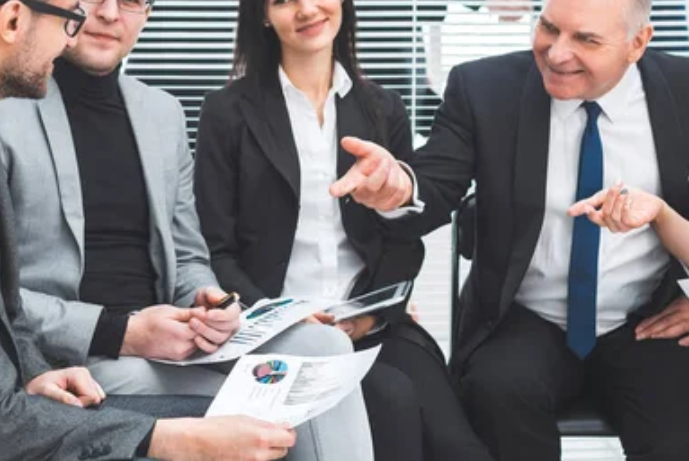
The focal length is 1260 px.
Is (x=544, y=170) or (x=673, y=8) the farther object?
(x=673, y=8)

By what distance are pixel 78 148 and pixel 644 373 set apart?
3.85 feet

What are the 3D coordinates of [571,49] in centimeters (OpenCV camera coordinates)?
(46, -36, 253)

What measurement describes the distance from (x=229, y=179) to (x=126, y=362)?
536 mm

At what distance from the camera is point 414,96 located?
3.38 m

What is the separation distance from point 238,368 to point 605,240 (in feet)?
2.81

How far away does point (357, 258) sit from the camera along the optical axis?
2.62m

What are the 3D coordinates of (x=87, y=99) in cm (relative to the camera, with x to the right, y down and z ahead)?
(-50, -26, 247)

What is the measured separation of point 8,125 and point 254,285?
59 cm

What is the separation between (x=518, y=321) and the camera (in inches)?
101

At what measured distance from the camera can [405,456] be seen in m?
2.26

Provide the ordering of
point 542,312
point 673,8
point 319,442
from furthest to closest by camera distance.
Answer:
point 673,8, point 542,312, point 319,442

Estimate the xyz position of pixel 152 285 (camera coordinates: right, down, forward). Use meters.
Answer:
(-0.37, 0.11, 2.44)

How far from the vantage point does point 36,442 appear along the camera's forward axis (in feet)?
6.08

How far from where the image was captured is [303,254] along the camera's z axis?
2606 millimetres

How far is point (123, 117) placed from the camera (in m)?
2.49

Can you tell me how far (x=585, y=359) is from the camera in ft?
8.33

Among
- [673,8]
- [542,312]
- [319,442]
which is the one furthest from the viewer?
[673,8]

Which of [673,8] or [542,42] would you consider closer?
[542,42]

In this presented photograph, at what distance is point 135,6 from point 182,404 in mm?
847

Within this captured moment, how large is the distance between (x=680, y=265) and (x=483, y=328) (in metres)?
0.42

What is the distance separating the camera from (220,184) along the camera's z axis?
103 inches

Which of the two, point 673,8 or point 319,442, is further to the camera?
point 673,8
